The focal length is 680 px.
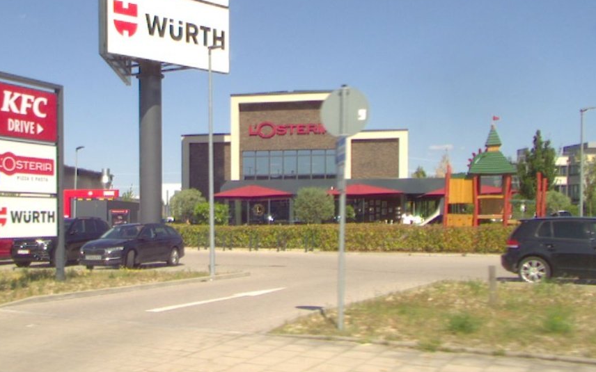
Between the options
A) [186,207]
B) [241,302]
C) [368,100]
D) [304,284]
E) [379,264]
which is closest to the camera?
[368,100]

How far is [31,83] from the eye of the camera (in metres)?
14.4

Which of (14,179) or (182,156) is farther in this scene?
(182,156)

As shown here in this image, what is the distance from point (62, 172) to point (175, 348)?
8909 millimetres

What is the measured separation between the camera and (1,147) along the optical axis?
13551 millimetres

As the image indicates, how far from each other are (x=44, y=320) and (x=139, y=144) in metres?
27.1

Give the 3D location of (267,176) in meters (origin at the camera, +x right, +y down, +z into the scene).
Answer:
(-2.18, -0.58, 47.50)

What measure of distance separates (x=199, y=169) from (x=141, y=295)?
34.5 metres

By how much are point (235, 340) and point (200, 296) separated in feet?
16.3

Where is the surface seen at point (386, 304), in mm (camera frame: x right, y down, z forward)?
(1343, 1799, 11074)

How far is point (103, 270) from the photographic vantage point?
2020 cm

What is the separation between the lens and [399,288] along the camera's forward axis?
49.7 feet

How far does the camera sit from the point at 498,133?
1239 inches

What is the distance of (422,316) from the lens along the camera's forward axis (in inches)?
391

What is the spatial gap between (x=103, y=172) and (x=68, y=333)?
54.1 meters

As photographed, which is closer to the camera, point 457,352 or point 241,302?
point 457,352

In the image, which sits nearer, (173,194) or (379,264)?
(379,264)

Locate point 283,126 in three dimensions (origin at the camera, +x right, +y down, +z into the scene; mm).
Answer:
(-1078, -3891, 47328)

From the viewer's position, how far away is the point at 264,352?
7.42 m

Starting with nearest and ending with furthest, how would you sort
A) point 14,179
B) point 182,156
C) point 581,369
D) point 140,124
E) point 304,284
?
point 581,369 < point 14,179 < point 304,284 < point 140,124 < point 182,156

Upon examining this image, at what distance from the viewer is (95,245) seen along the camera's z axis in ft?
67.2

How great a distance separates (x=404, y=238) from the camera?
1148 inches

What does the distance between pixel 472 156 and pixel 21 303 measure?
2341 centimetres
